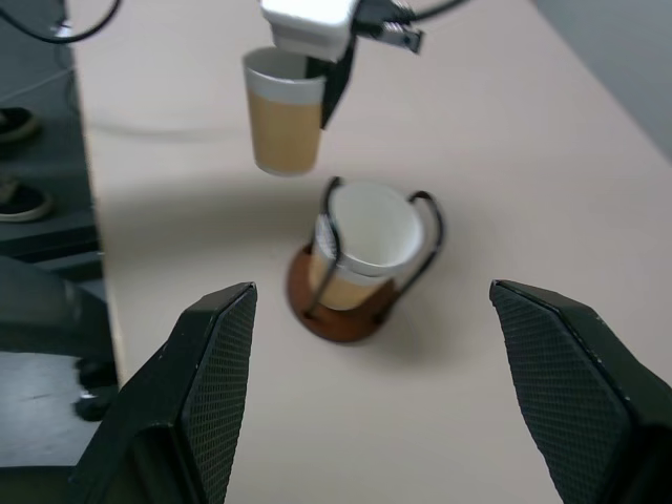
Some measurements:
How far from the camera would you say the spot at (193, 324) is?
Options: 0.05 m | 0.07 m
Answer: 0.07 m
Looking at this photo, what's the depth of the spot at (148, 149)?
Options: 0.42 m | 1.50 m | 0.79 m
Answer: 0.42 m
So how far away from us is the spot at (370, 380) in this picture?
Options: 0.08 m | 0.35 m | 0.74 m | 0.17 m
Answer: 0.35 m
